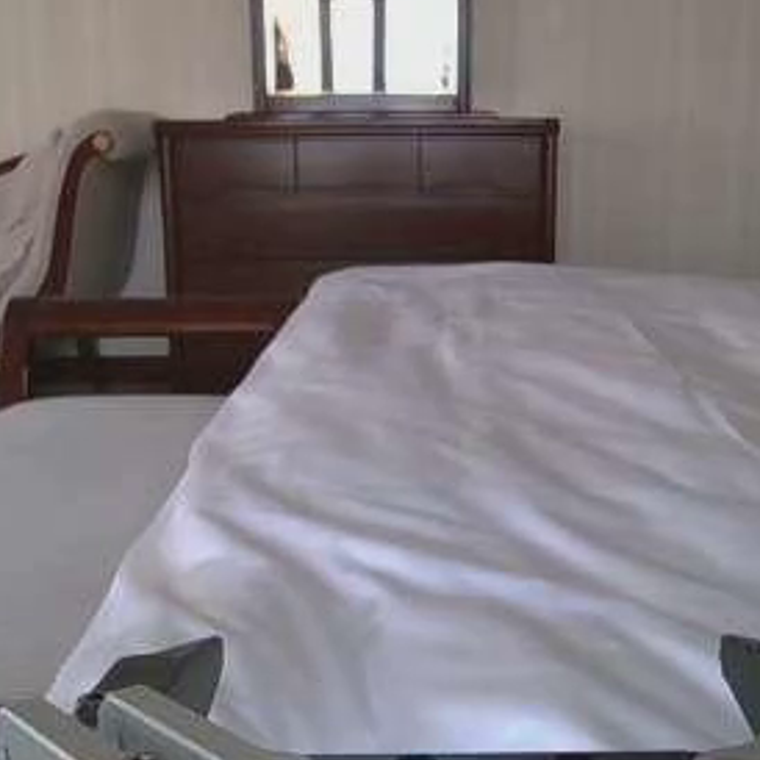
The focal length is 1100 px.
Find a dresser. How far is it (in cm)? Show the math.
Pixel: (278, 201)
Edges: (163, 208), (554, 200)
Size in pixels = √((554 - 163)² + (208 - 200)²) = 391 px
Actual size ≈ 114.1 cm
Depth = focal length × actual size / size in pixels = 1100 × 114.1 / 391 = 321.0 cm
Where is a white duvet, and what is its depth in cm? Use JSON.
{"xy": [481, 517], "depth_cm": 67.2}
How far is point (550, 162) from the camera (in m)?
3.17
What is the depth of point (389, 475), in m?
0.74
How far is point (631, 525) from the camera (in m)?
0.67
